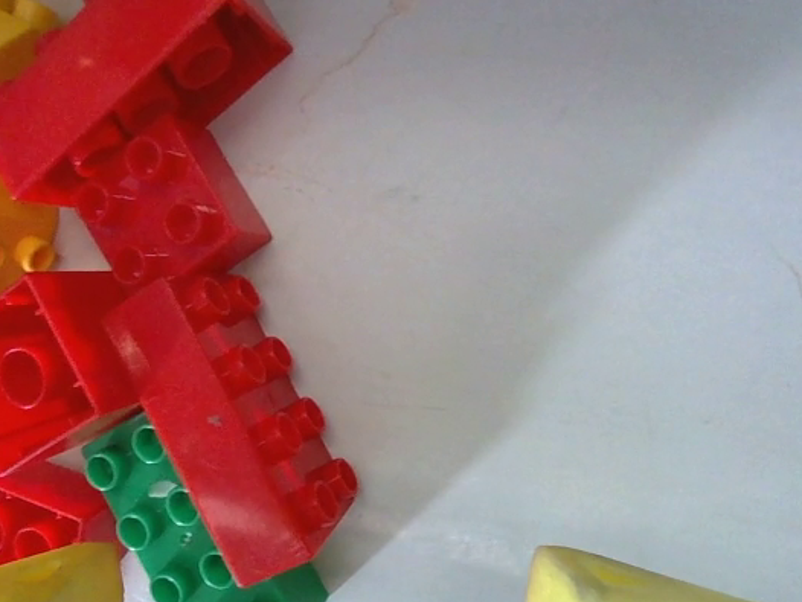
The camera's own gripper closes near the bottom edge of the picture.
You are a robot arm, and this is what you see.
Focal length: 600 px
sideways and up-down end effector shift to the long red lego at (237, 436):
0.02 m to the left, 0.01 m up
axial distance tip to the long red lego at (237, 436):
0.03 m
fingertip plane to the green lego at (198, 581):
0.03 m
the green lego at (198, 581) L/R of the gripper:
Left
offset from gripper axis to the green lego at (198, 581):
0.03 m to the left, 0.04 m down
